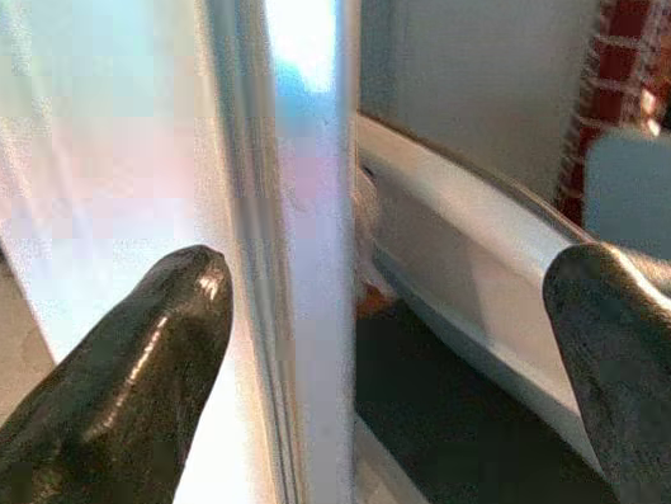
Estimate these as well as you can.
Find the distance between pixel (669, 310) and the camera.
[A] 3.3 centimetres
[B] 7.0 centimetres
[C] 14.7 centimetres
[B] 7.0 centimetres
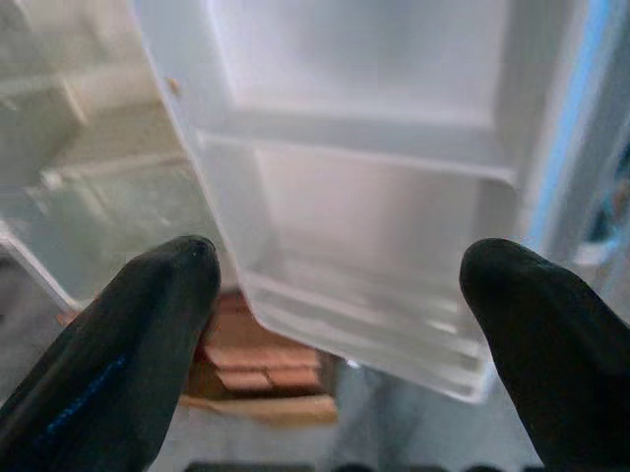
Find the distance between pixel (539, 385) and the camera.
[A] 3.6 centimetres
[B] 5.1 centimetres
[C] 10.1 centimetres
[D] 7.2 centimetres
[D] 7.2 centimetres
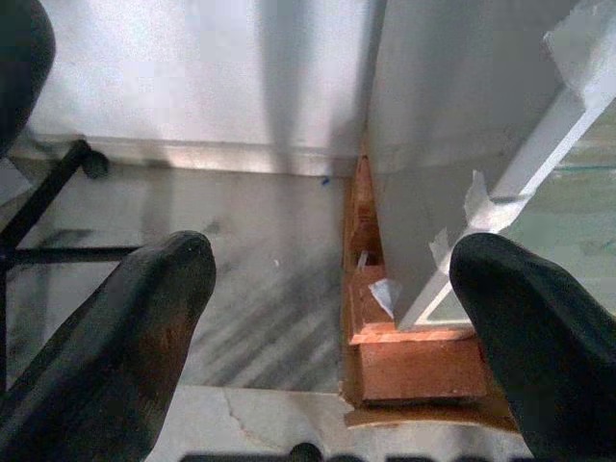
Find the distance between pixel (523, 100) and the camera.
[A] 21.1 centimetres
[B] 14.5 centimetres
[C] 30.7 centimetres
[A] 21.1 centimetres
